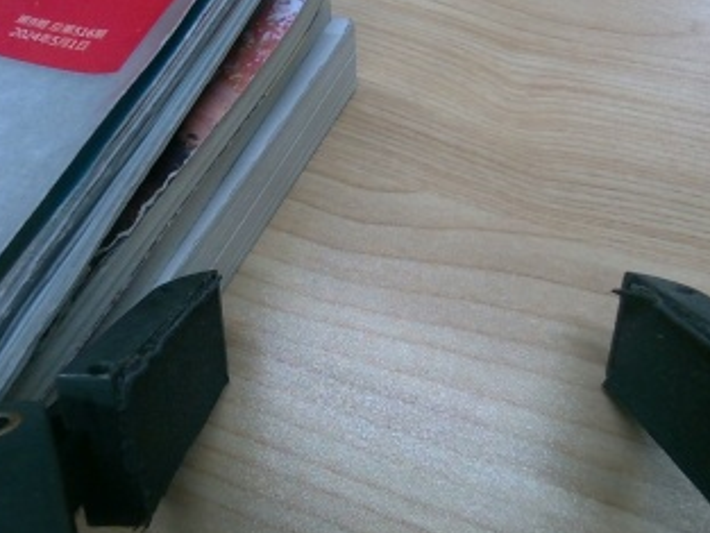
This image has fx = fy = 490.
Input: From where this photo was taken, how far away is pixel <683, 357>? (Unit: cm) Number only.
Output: 6.8
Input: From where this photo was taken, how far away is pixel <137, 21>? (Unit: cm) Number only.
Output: 9.5
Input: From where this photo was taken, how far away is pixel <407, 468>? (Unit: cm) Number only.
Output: 9.3
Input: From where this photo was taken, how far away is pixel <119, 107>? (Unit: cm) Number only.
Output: 8.2
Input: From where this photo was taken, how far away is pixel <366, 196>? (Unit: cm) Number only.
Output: 12.4
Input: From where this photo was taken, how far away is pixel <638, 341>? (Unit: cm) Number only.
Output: 7.9
